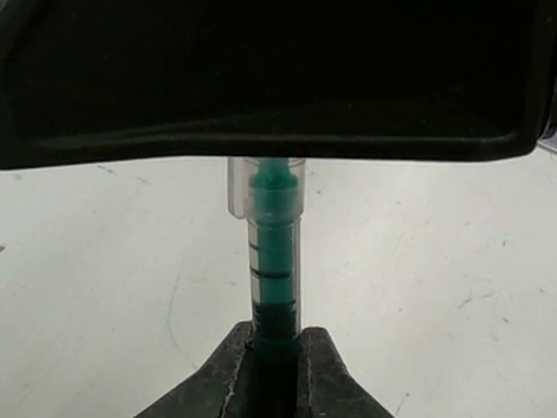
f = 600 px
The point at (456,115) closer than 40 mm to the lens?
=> No
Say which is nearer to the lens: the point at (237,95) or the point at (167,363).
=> The point at (237,95)
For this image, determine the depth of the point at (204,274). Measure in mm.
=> ~476 mm
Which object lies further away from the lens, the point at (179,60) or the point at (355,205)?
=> The point at (355,205)
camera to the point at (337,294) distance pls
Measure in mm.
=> ~478 mm
